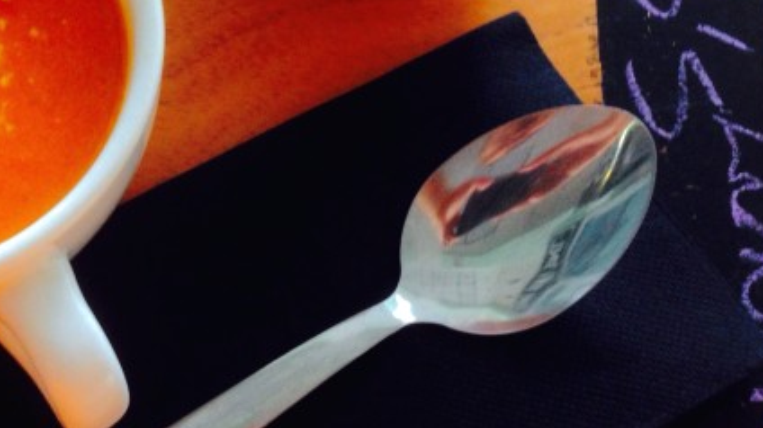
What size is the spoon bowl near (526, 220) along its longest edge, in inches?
~2.7 inches
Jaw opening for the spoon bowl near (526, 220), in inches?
~1.7 inches
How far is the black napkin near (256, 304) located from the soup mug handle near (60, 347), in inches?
~2.7 inches
